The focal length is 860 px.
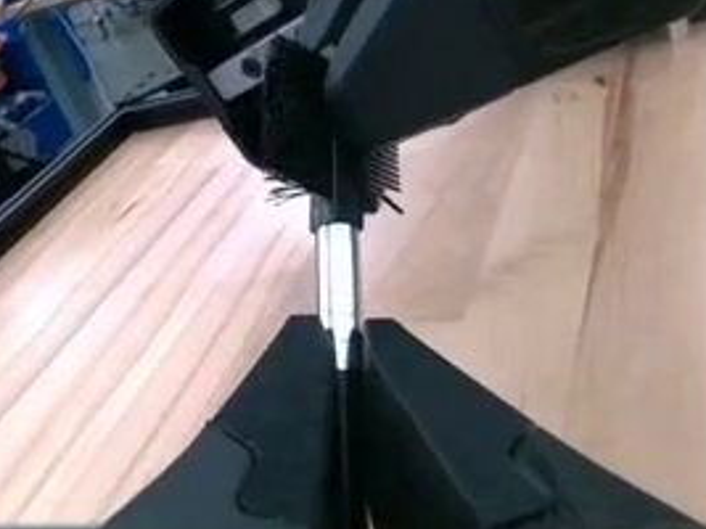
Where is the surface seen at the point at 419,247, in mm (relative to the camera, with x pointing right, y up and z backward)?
(29, 8, -396)

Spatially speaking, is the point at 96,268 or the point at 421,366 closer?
the point at 421,366

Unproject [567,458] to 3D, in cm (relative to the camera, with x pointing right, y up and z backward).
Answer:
(1.7, -1.6, -7.2)

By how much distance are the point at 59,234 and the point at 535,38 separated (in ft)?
1.531

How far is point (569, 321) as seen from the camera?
0.322 meters

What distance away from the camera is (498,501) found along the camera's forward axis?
2.57 inches

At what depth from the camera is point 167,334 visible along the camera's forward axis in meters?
0.402

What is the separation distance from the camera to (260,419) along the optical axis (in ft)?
0.254

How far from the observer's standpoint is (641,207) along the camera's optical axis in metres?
0.367

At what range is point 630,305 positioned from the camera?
0.318 meters

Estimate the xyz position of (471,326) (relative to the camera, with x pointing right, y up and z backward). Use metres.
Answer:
(0.045, -0.023, -0.338)

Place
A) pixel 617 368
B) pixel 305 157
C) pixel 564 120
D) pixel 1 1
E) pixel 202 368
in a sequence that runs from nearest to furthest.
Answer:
1. pixel 305 157
2. pixel 617 368
3. pixel 202 368
4. pixel 564 120
5. pixel 1 1

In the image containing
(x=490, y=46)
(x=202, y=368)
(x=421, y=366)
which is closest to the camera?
(x=421, y=366)

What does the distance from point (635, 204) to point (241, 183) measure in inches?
9.49

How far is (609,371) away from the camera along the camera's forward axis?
295 mm

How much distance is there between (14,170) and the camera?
2974mm

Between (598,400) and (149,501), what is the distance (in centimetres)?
24.2

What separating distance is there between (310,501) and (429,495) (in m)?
0.015

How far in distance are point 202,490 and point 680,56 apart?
1.539 feet

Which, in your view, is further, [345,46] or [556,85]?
[556,85]

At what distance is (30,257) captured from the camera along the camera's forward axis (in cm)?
53.4

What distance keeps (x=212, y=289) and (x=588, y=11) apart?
0.303 m
